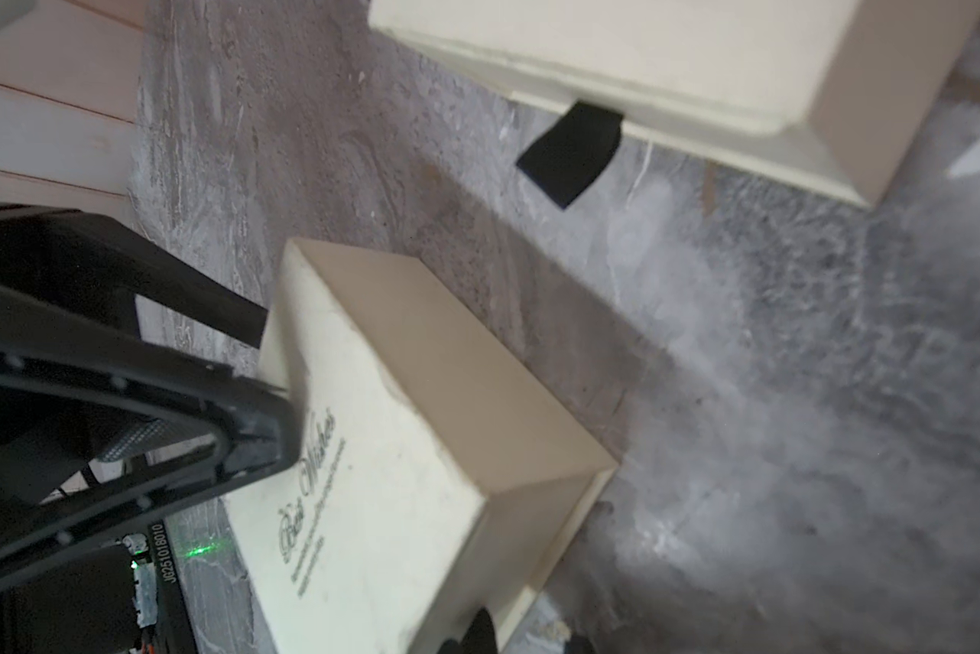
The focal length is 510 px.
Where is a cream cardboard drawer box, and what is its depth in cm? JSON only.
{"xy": [428, 509], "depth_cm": 7.8}
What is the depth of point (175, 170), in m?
0.30
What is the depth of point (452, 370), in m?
0.10
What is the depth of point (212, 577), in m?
0.26
